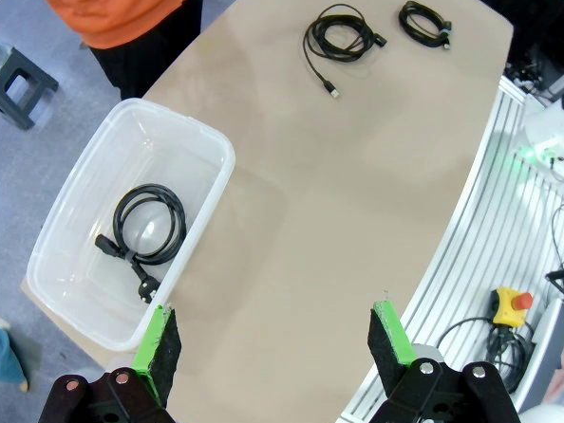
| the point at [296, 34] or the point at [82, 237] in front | point at [82, 237] |
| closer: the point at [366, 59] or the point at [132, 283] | point at [132, 283] |
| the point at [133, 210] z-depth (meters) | 0.538 |
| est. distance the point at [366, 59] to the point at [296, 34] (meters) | 0.149 |
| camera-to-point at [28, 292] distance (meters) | 0.504 |
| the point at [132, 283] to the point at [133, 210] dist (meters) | 0.121 |
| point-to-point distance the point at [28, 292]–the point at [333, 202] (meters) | 0.578 |
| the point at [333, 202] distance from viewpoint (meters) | 0.564 |
